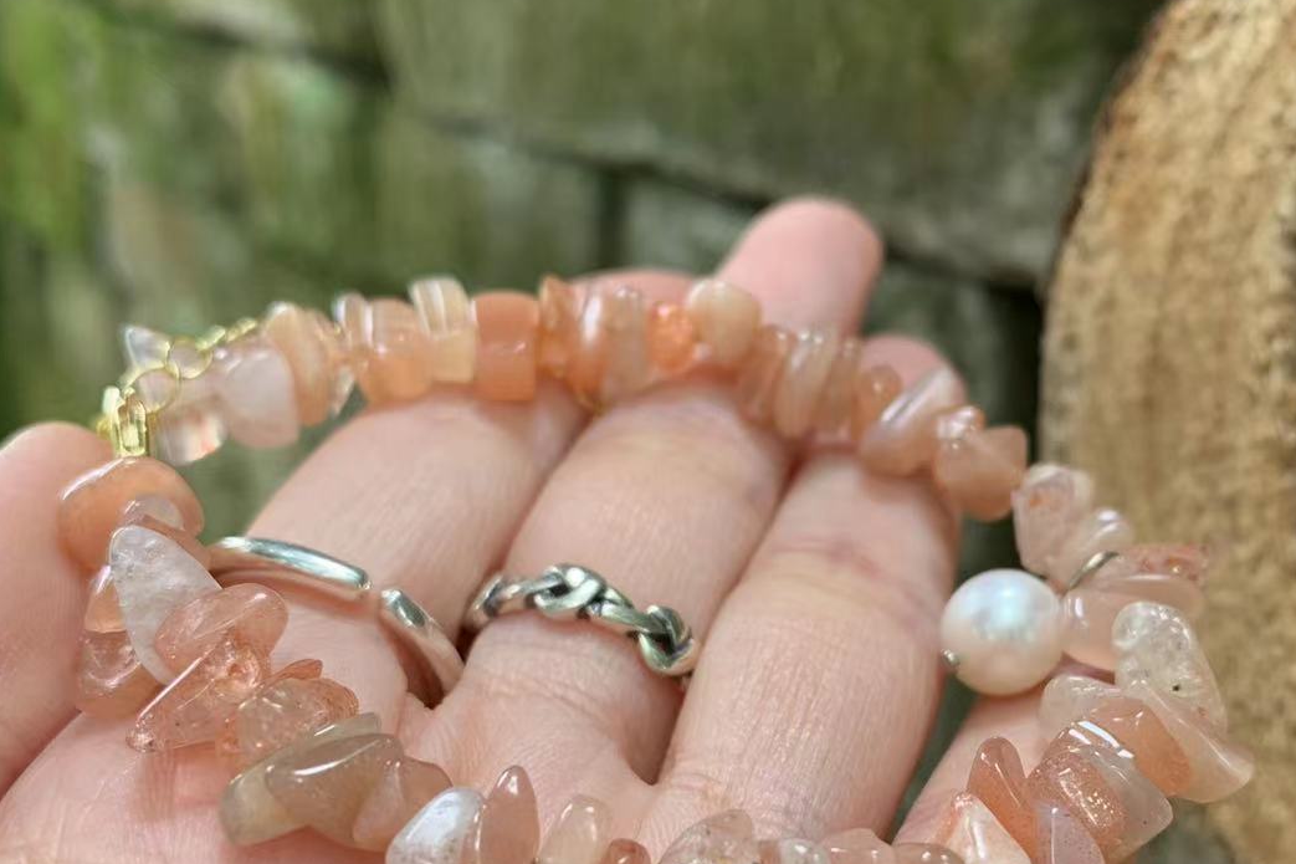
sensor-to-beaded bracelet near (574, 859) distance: 6 inches
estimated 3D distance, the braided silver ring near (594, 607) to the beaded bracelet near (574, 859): 1 inch
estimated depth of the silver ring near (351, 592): 7 inches
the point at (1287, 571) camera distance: 7 inches
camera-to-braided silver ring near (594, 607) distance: 7 inches
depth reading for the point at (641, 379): 8 inches
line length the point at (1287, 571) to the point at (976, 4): 2 inches
